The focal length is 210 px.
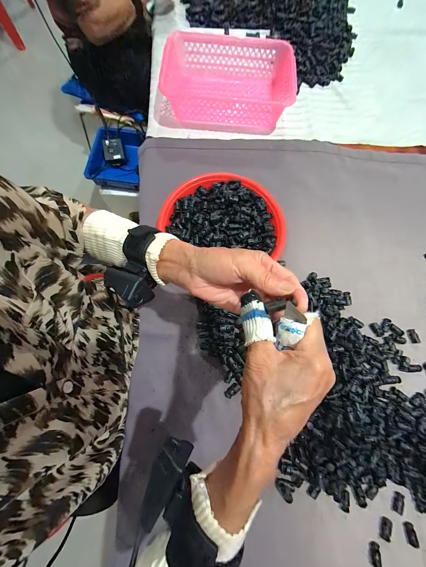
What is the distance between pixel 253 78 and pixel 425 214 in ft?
1.87

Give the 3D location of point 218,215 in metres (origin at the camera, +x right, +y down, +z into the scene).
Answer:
(0.012, -0.142, 0.441)

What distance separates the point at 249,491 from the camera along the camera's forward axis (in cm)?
15.0

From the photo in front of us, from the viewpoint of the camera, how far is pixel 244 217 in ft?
1.43

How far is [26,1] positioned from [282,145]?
211.2cm

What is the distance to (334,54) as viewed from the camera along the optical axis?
1.971ft

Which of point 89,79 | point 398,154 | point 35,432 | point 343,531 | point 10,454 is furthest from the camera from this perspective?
point 89,79

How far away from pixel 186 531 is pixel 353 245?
52.4cm

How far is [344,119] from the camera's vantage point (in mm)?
562

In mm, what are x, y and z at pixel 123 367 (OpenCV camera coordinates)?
(-146, 137, 346)

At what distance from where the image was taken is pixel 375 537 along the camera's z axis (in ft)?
1.08

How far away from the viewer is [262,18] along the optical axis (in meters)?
0.65

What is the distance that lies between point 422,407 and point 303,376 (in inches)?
15.86

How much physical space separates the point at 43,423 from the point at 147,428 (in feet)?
0.60

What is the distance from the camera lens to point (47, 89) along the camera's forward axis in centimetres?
137.2

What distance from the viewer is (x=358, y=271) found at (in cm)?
44.9

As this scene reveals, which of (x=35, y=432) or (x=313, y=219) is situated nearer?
(x=35, y=432)

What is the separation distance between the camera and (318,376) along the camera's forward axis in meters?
0.16

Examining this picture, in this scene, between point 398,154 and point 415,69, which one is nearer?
point 398,154

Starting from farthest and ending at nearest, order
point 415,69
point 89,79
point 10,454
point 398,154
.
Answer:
1. point 89,79
2. point 415,69
3. point 398,154
4. point 10,454

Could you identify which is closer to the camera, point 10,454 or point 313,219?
point 10,454

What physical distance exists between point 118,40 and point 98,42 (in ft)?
0.21

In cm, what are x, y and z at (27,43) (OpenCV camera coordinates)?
(-125.5, -162.7, 143.5)
